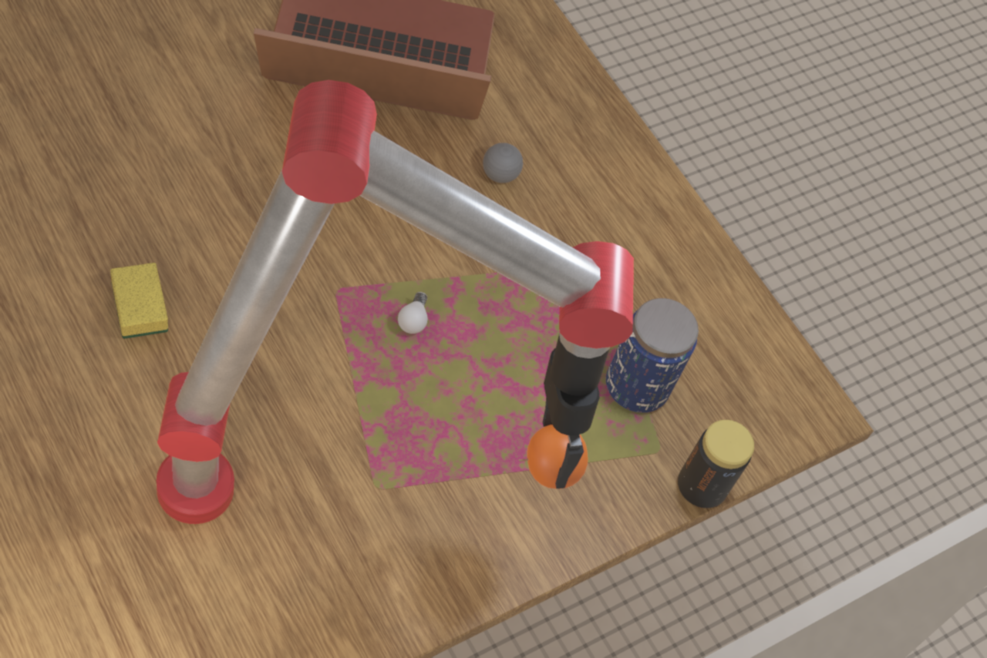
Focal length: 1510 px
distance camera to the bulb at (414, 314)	1.96 meters
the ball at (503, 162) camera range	2.11 meters
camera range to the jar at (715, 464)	1.83 meters
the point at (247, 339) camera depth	1.48 meters
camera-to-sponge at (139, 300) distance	1.91 meters
